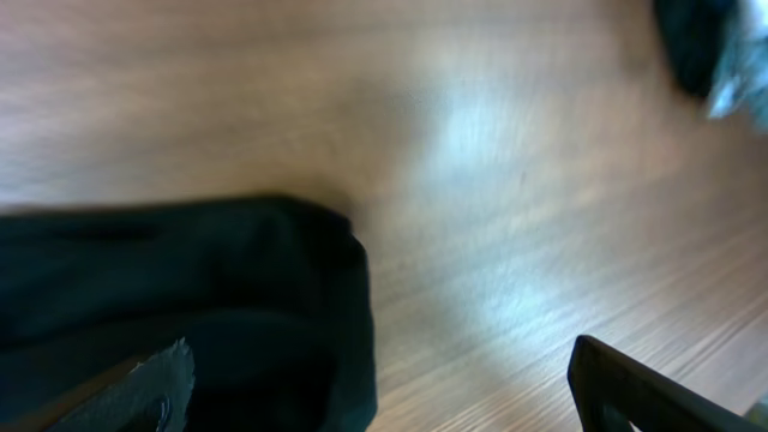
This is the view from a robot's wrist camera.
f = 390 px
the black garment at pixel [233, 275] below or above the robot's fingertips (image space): above
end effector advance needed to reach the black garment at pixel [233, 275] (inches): 4.1
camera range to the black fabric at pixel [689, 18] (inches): 13.4
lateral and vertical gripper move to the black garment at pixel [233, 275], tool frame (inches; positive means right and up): -3.2, -1.9
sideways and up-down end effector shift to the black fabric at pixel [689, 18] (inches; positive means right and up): 10.6, 3.1
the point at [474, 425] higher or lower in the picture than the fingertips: lower
